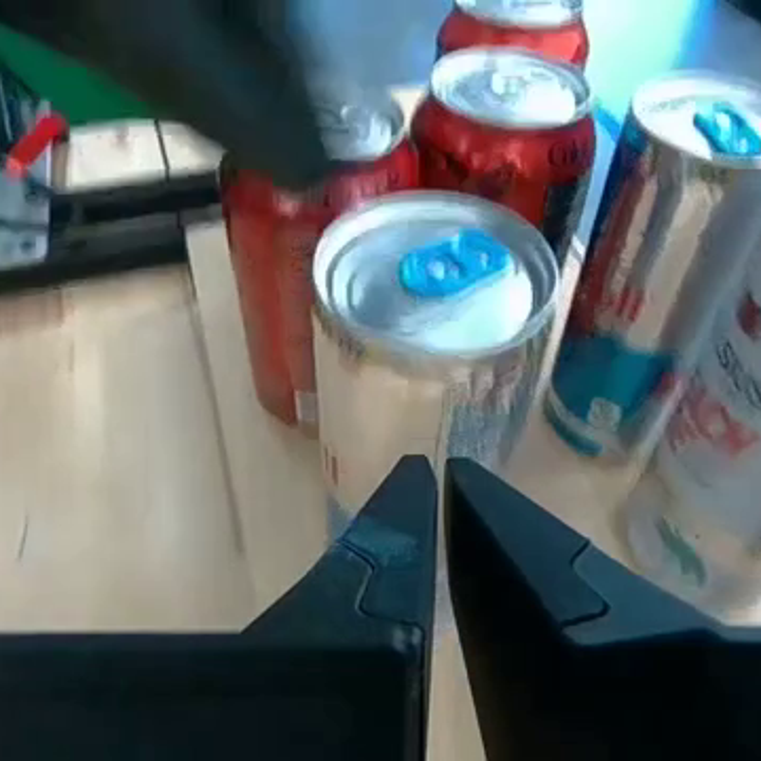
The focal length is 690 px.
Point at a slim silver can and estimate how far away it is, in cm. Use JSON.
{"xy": [717, 144], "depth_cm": 18.4}
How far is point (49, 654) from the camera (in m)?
0.034
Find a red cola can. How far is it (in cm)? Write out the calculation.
Position in the image: (502, 130)
Edge pixels: (418, 113), (588, 170)
Size in the image = sqrt((588 - 418)^2 + (170 - 113)^2) = 179 px
Real size: about 5.9 cm
Distance from the camera = focal length * real size / size in the image = 690 * 5.9 / 179 = 22.7 cm
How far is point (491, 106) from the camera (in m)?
0.217
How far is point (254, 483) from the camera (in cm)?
26.5
